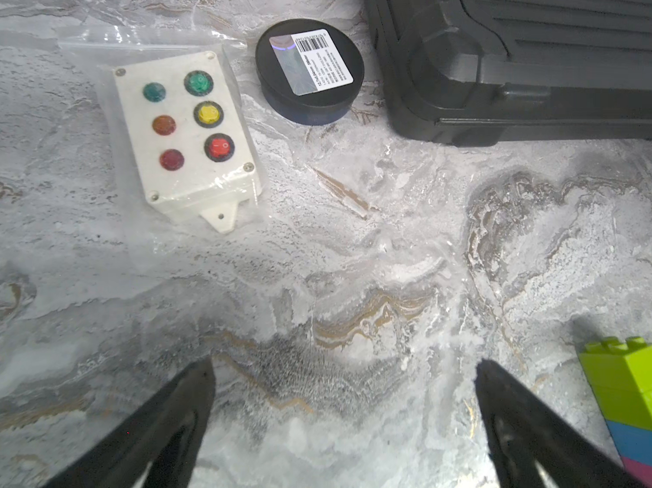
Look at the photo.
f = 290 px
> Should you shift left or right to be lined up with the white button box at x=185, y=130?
left
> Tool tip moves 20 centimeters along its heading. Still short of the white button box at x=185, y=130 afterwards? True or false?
false
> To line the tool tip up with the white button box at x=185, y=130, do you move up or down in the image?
up
